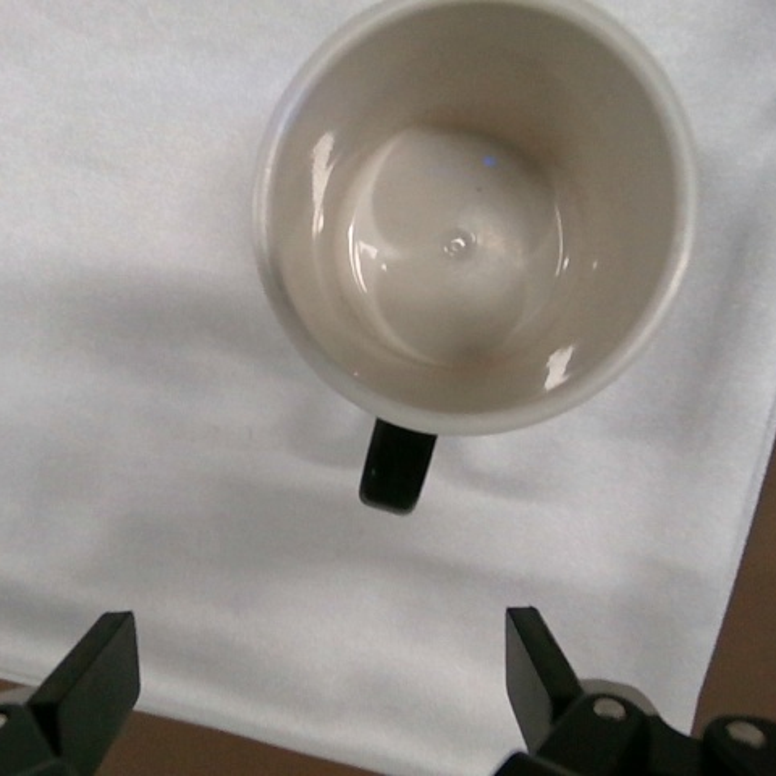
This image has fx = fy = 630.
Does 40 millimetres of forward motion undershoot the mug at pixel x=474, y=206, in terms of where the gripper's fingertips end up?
yes
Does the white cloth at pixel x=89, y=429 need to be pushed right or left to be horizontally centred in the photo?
right
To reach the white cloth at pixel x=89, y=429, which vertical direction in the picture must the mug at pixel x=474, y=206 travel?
down
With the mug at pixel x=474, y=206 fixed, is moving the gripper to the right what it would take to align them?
yes
